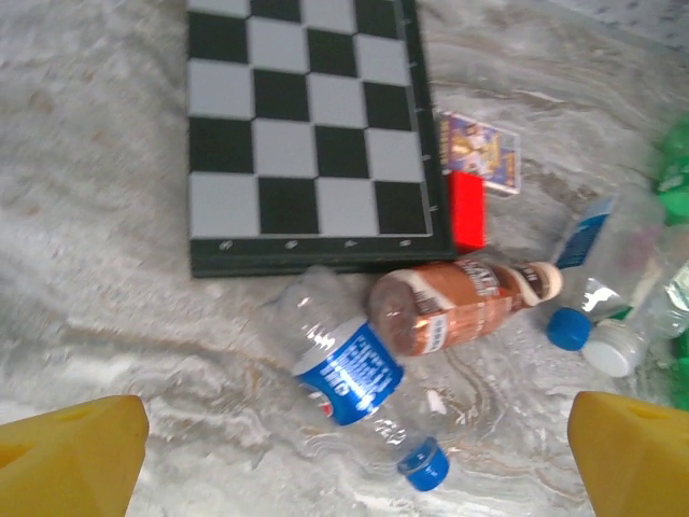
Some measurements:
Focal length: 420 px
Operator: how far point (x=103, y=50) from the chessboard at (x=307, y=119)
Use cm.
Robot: 15.3 cm
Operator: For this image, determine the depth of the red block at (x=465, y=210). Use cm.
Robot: 32.9 cm
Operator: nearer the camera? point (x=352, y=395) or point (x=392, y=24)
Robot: point (x=352, y=395)
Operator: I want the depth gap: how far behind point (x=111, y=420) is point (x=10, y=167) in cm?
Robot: 17.8 cm
